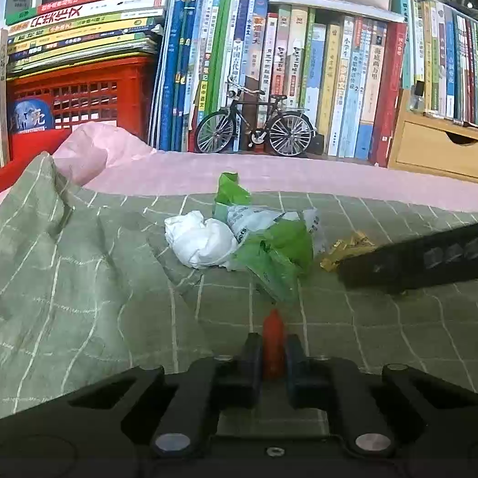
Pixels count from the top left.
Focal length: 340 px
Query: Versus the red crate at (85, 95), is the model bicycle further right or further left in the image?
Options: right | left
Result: right
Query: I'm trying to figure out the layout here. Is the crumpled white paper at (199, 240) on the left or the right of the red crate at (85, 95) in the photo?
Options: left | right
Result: right
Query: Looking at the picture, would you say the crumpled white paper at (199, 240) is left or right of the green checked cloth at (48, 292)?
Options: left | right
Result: right
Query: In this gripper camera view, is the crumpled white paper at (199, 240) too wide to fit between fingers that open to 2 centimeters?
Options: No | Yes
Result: Yes
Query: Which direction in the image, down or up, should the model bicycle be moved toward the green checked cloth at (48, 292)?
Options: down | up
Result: down
